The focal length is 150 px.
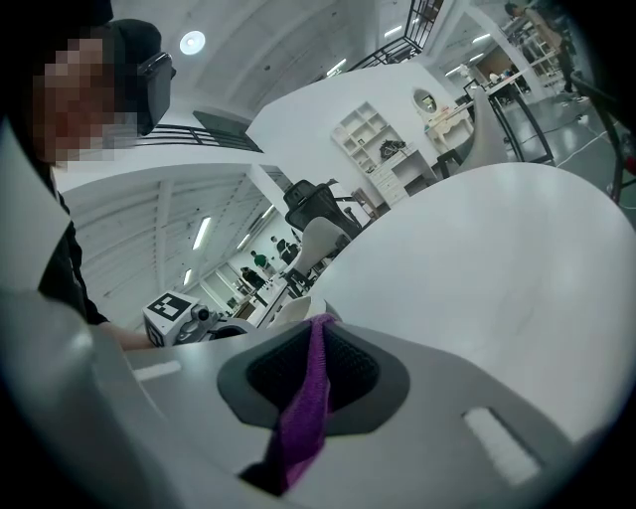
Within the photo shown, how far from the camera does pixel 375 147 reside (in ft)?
7.71

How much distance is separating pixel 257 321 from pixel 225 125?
502.7 cm

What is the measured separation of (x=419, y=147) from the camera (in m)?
2.18

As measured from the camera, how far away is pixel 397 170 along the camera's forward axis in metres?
2.47

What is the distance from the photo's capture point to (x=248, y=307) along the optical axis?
2.95 metres

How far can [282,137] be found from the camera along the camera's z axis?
2.73 m

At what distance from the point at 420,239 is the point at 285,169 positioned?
344.1 centimetres

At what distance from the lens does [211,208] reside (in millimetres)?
2786

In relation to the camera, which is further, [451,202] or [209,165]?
[209,165]

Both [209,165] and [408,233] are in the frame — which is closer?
[408,233]

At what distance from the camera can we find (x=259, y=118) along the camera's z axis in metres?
2.64

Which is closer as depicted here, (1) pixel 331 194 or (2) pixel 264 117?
(1) pixel 331 194

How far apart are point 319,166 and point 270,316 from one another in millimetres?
2785

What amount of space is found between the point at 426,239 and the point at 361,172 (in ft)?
9.55

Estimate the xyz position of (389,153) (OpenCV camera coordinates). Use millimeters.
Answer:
(1136, -1571, 2105)

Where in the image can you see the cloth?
(304, 402)

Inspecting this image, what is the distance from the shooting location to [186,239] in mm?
2772

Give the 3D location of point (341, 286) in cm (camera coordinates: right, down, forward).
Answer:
(4.1, 7.0, 28.0)
